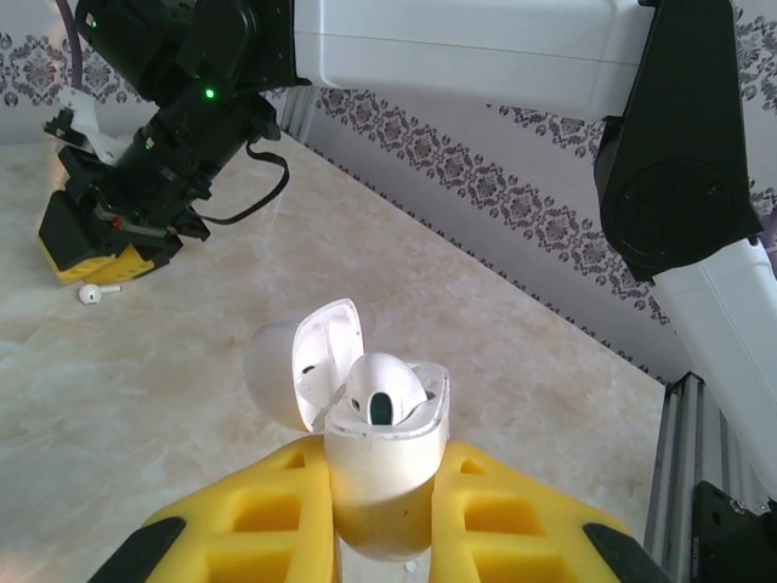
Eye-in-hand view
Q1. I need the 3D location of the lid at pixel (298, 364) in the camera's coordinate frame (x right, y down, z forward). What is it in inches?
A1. (-0.5, 0.4, 3.1)

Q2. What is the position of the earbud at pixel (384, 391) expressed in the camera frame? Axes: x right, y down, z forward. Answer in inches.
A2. (0.0, 0.6, 3.1)

